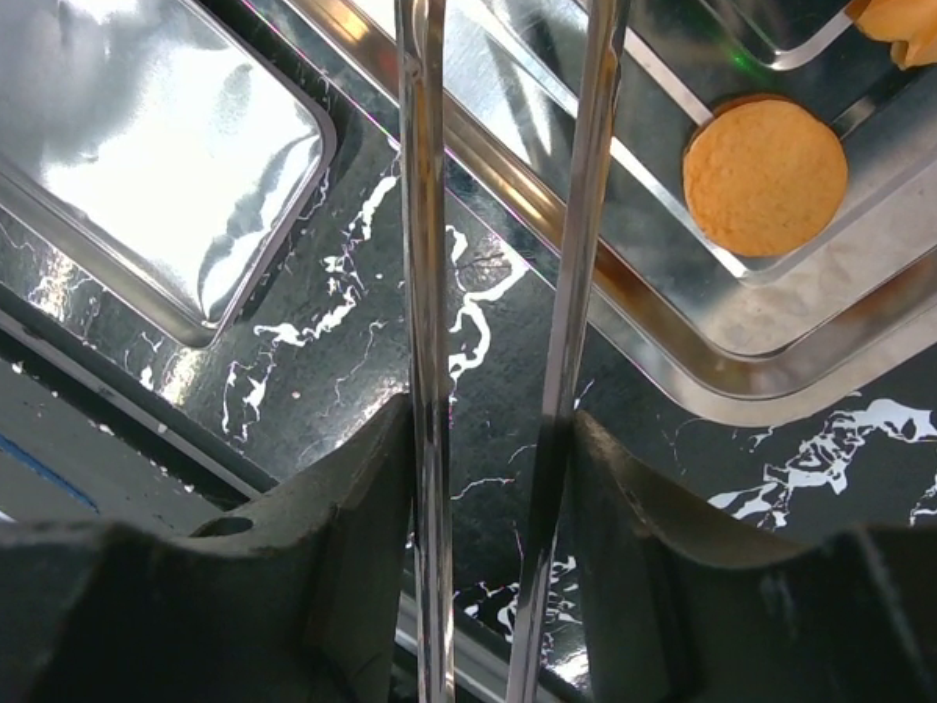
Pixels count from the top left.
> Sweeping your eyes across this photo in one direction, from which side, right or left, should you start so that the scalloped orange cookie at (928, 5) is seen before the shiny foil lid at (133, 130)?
right
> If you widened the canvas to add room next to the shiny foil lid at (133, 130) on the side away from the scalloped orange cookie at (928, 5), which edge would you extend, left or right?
left
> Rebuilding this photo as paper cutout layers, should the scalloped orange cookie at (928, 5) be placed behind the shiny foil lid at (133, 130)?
no
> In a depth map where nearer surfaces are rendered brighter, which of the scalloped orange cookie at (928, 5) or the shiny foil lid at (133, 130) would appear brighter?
the scalloped orange cookie
